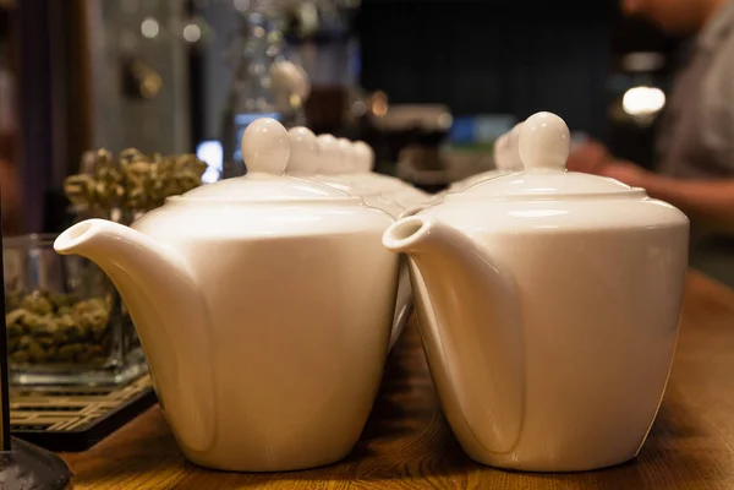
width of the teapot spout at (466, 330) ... 4.3 cm
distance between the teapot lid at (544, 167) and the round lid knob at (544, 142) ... 1.1 cm
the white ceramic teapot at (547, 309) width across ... 11.2 cm
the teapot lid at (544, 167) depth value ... 64.9 cm
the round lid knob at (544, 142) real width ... 2.4 cm
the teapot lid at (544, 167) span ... 8.7 cm
